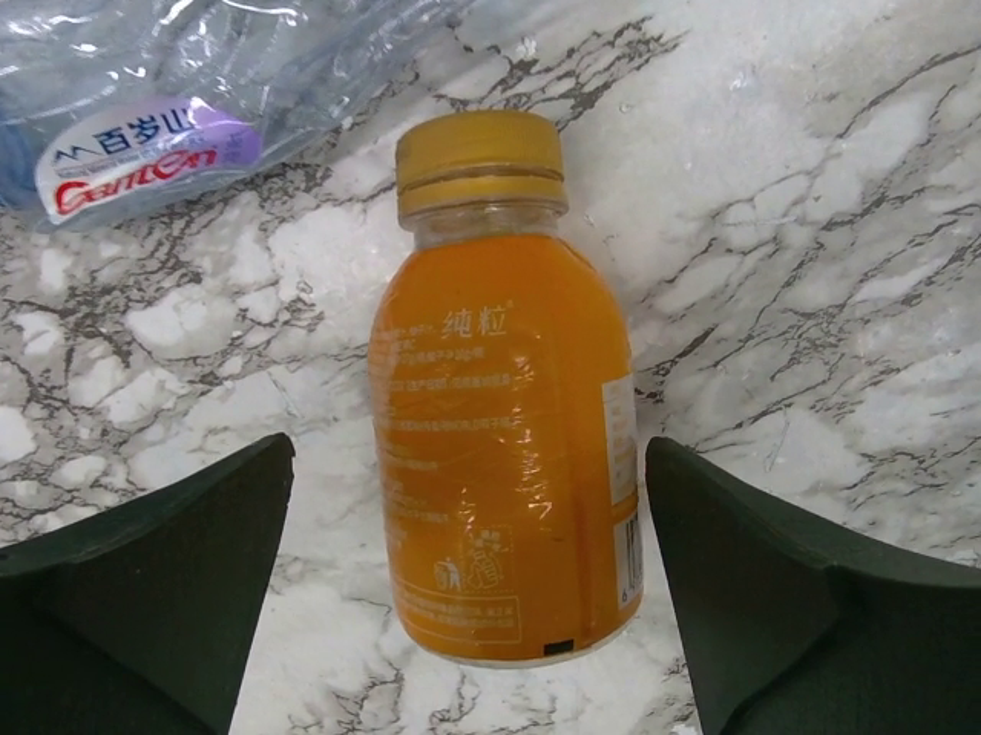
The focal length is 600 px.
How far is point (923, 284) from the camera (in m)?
0.151
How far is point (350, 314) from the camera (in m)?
0.182
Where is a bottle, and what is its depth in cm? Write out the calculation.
Pixel: (501, 383)
Opposite edges: (479, 113), (525, 664)
Apparent span = √((525 - 479)² + (664 - 113)²) = 553 px
Physical span ≈ 11.5 cm
Distance from the camera = focal length · physical span / apparent span = 600 · 11.5 / 553 = 12.5 cm
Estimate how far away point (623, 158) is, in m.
0.156
